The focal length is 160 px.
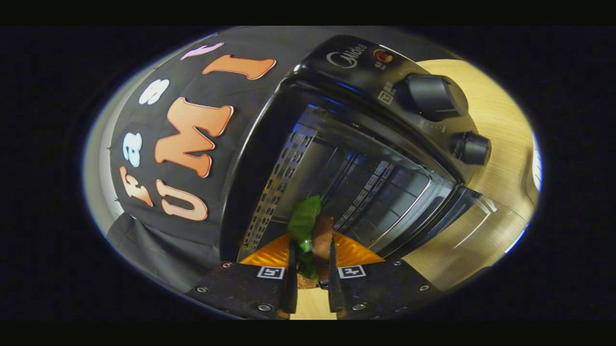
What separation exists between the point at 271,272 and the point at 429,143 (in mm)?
129

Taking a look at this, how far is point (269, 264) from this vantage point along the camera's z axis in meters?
0.080

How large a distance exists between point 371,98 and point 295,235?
0.380ft

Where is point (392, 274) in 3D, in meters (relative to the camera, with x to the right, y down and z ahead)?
(0.040, 0.054, 0.057)

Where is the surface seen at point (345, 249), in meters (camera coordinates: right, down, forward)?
(0.023, 0.056, 0.098)

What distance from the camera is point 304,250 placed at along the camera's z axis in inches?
4.19

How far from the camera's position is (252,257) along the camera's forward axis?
0.282 ft

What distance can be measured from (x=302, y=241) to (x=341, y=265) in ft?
0.126

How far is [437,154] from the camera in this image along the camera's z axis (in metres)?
0.089

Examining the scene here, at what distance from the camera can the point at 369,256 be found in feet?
0.280

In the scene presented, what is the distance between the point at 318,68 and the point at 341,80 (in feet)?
0.040

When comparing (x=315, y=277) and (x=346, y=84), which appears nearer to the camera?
(x=346, y=84)

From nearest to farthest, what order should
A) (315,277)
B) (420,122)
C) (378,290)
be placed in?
(378,290)
(420,122)
(315,277)

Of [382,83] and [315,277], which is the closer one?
[382,83]

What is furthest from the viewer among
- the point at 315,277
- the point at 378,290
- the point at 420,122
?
the point at 315,277

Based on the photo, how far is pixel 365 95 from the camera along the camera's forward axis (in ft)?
0.206

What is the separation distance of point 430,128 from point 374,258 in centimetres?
10.2

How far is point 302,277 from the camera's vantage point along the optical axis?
105mm

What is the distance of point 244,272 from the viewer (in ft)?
0.205

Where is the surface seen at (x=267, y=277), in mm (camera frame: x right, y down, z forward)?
(-22, 56, 62)

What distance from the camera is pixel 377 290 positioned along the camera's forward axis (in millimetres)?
48

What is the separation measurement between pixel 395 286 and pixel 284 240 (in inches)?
3.57
